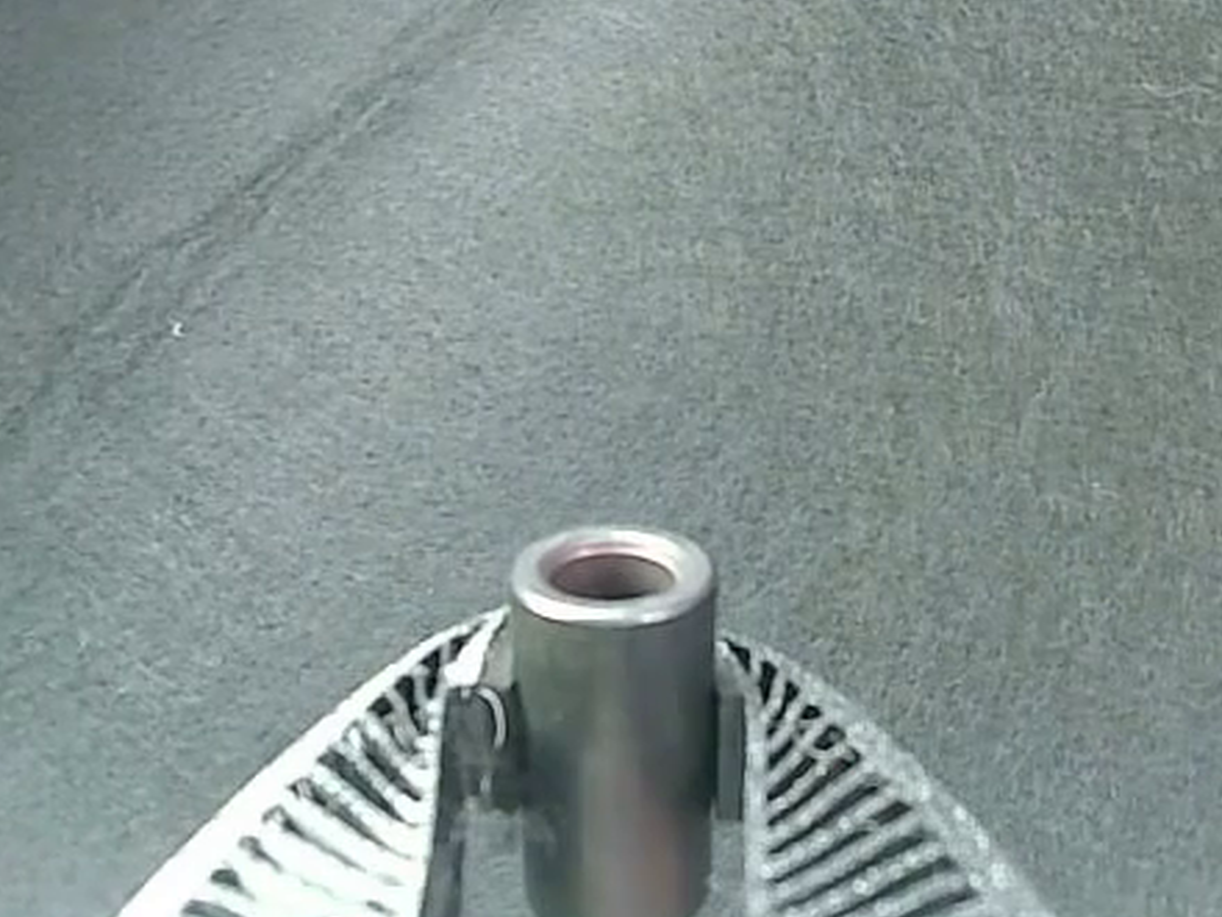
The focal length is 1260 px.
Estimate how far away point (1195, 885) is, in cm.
18.4
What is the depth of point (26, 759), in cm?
20.4
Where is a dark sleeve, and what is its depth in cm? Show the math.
Location: (609, 754)
Endpoints: (505, 730), (716, 737)
Apparent span = sqrt((716 - 505)^2 + (737 - 730)^2) = 211 px
Physical span ≈ 2.1 cm
Depth = focal length * physical span / apparent span = 1260 * 2.1 / 211 = 12.5 cm
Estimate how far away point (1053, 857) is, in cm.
18.6
